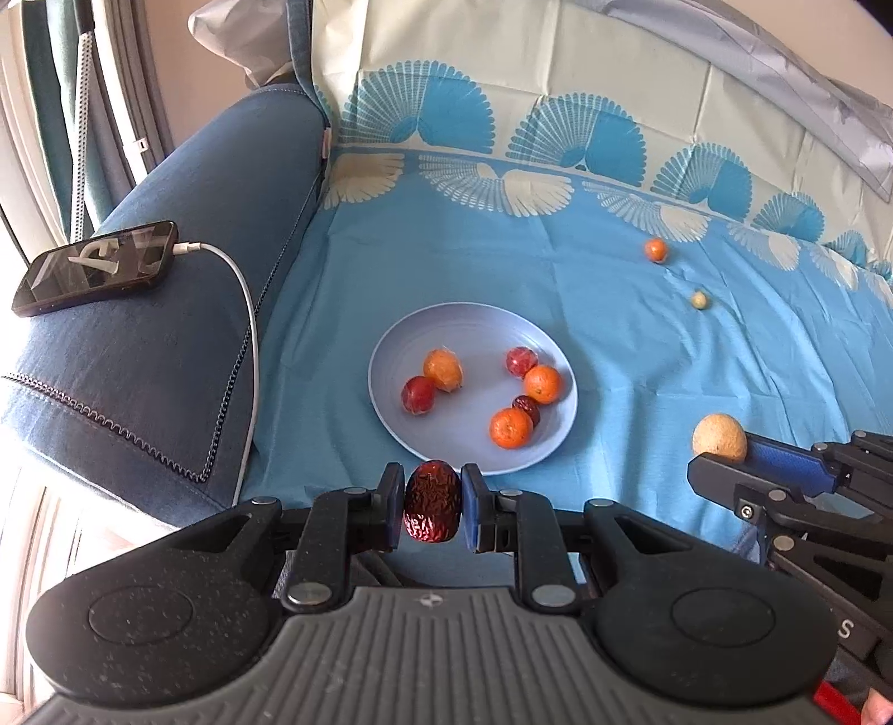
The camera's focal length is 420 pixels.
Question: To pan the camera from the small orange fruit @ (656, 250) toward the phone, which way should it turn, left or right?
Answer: left

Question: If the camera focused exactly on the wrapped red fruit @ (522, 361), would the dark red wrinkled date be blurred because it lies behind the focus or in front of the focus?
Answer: in front of the focus

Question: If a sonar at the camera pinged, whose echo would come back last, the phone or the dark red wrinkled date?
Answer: the phone

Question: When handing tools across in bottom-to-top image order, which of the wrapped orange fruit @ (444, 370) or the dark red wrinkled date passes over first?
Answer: the dark red wrinkled date

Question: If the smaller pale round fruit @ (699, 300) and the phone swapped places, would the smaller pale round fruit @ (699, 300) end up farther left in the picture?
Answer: yes

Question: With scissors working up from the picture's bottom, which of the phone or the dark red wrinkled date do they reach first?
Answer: the dark red wrinkled date

